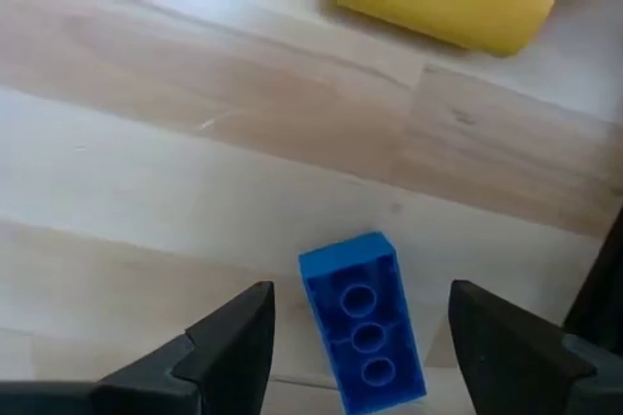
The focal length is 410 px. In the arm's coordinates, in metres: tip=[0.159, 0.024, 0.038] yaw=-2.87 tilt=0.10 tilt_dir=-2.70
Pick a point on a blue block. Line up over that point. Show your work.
Blue block: at (350, 271)
Spot straight below the gripper: (341, 249)
Offset right in the picture ≈ 0.002 m
Offset up in the picture ≈ -0.006 m
Picture right, in the arm's axes = (cos(yaw), sin(yaw)) = (cos(-2.87), sin(-2.87)) = (-0.963, -0.268)
Picture up, in the arm's axes = (-sin(yaw), cos(yaw)) = (0.268, -0.963)
Move = offset right × picture right + offset up × picture up = 0.002 × (-0.963, -0.268) + (-0.006) × (0.268, -0.963) = (-0.004, 0.005) m
Target = tip + move = (0.159, 0.024) + (-0.004, 0.005) = (0.155, 0.029) m
Distance to move = √((-0.004)² + 0.005²) = 0.006 m
Lined up to begin with (within 0.02 m)? 0.006 < 0.02, so yes
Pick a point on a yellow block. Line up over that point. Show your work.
Yellow block: at (490, 25)
Spot straight below the gripper: (341, 249)
Offset right in the picture ≈ 0.039 m
Offset up in the picture ≈ 0.069 m
Picture right, in the arm's axes = (cos(yaw), sin(yaw)) = (cos(-2.87), sin(-2.87)) = (-0.963, -0.268)
Picture up, in the arm's axes = (-sin(yaw), cos(yaw)) = (0.268, -0.963)
Move = offset right × picture right + offset up × picture up = 0.039 × (-0.963, -0.268) + 0.069 × (0.268, -0.963) = (-0.019, -0.077) m
Target = tip + move = (0.159, 0.024) + (-0.019, -0.077) = (0.140, -0.053) m
Distance to move = √((-0.019)² + (-0.077)²) = 0.079 m
Lined up to begin with (within 0.02 m)? 0.079 ≥ 0.02, so no
